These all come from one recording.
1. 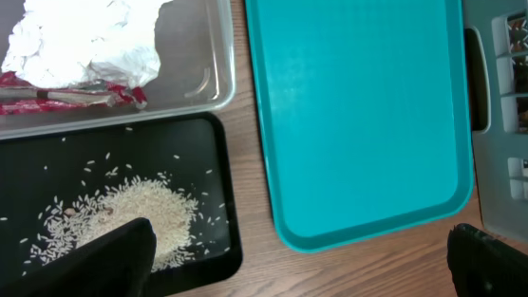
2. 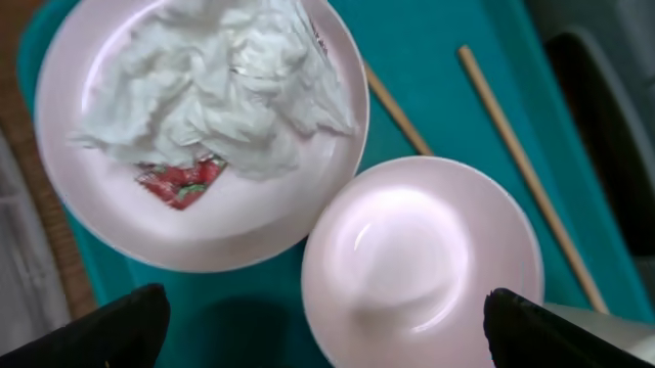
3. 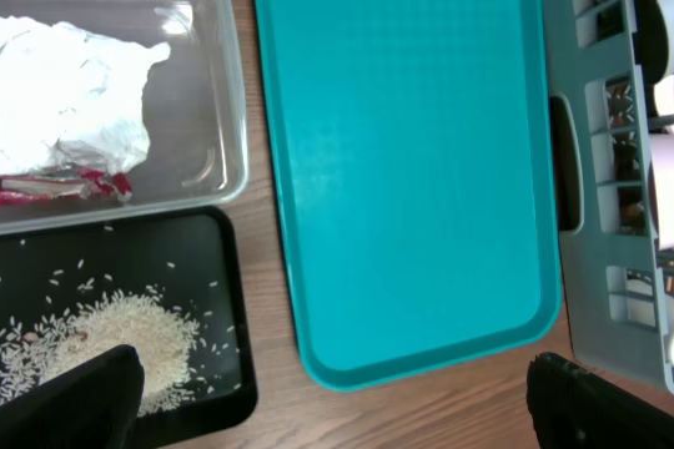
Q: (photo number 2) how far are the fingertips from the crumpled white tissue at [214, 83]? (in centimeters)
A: 11.4 centimetres.
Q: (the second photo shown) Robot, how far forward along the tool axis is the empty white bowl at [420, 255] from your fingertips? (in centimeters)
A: 8.9 centimetres.
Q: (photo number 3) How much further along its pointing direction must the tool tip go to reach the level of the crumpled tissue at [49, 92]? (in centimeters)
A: 22.3 centimetres.
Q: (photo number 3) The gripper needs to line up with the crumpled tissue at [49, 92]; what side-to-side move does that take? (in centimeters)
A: Left 20.2 centimetres.
